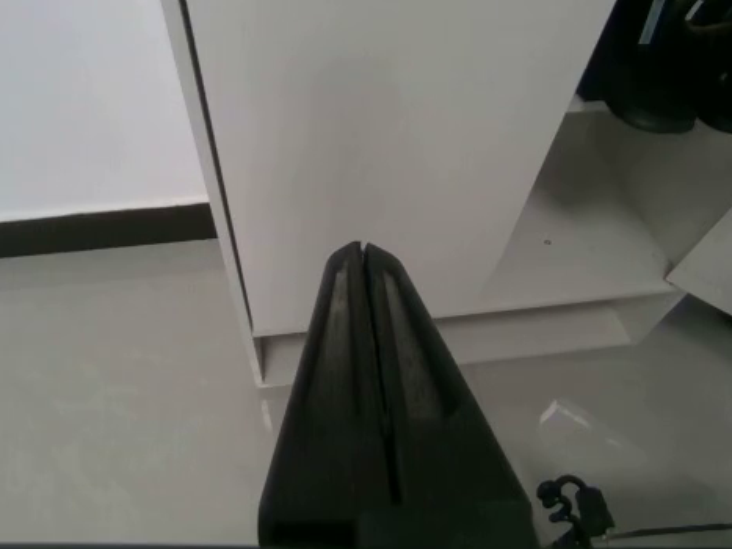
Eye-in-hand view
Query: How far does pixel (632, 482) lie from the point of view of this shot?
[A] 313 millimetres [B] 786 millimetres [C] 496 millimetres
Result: C
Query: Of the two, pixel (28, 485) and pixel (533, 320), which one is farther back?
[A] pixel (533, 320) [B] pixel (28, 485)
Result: A
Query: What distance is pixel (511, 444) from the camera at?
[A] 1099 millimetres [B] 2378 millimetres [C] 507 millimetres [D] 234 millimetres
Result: C
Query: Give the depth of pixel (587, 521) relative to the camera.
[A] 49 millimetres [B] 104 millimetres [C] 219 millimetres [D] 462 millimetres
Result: D
